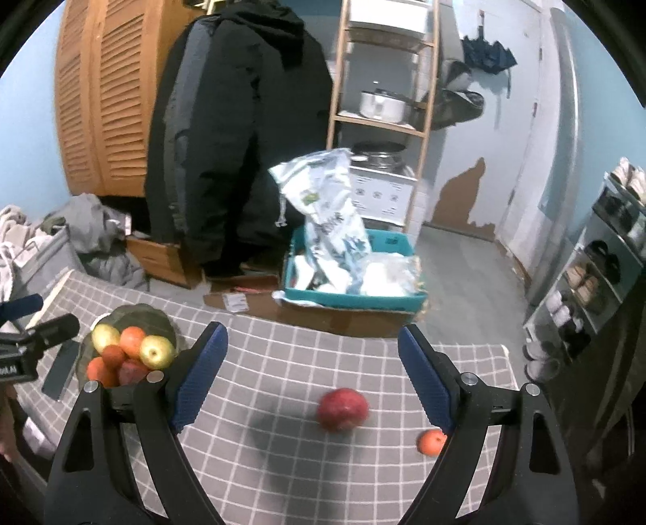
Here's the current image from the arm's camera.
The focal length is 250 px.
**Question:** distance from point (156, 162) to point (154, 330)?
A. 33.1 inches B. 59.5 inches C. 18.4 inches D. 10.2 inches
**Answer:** C.

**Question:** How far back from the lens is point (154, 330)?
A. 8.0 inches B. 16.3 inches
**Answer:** B.

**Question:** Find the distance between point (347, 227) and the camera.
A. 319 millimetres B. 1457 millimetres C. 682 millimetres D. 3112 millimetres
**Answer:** C.

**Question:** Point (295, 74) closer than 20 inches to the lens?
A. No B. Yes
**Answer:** A.

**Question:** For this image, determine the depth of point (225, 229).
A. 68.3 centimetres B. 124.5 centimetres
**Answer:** A.

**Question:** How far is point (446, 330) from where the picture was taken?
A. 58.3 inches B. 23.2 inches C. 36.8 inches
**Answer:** C.

